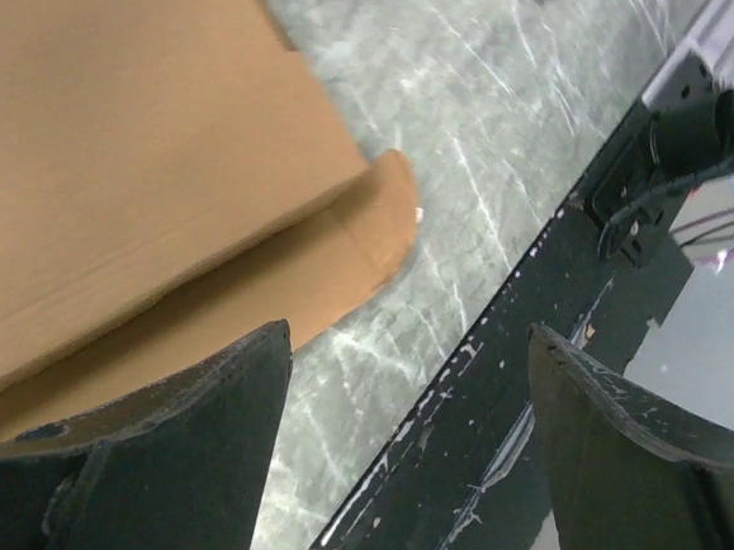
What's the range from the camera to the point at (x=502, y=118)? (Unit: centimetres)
Its depth is about 36.0 cm.
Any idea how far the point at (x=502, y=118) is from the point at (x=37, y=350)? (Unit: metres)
Approximately 0.290 m.
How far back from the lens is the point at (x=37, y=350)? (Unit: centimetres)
19.8 cm or so.
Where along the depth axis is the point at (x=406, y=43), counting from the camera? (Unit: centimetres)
About 33.9 cm from the camera.
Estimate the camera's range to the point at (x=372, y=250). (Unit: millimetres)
The point at (x=372, y=250) sits about 293 mm away.
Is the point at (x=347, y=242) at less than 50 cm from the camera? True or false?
True
